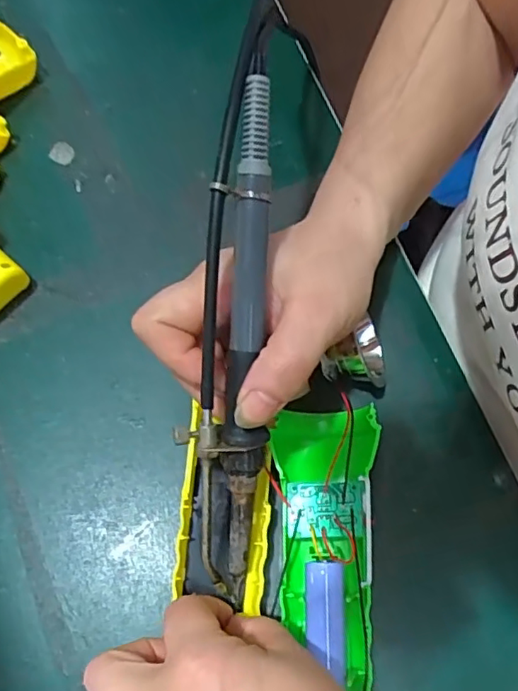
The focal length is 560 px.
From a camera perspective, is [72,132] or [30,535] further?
[72,132]

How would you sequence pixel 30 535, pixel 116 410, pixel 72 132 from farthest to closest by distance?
pixel 72 132
pixel 116 410
pixel 30 535

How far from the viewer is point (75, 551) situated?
269 millimetres

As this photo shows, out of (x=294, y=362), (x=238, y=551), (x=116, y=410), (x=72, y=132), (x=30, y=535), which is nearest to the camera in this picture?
(x=294, y=362)

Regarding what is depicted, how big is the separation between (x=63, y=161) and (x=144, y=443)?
0.177 meters

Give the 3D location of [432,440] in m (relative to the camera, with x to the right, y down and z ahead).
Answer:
(0.092, 0.053, 0.291)

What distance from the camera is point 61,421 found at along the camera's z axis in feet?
0.976

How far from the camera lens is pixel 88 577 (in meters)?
0.264

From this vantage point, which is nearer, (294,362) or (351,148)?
(294,362)

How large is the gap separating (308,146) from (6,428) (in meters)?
0.231

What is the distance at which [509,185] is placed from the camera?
23.6cm

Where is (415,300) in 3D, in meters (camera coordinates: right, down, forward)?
(0.087, -0.021, 0.322)

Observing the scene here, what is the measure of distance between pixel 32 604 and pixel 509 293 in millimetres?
260

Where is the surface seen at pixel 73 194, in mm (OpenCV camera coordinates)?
(-105, -80, 351)

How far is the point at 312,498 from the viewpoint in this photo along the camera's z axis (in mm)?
255

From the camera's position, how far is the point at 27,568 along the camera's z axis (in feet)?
0.873

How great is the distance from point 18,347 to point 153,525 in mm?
123

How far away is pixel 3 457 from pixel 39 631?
3.55 inches

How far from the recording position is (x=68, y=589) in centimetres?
26.2

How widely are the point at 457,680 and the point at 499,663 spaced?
2.3cm

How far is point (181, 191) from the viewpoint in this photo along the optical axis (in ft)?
1.162

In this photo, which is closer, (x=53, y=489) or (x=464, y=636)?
(x=464, y=636)

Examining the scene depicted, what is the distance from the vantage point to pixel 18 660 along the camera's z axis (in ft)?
0.822
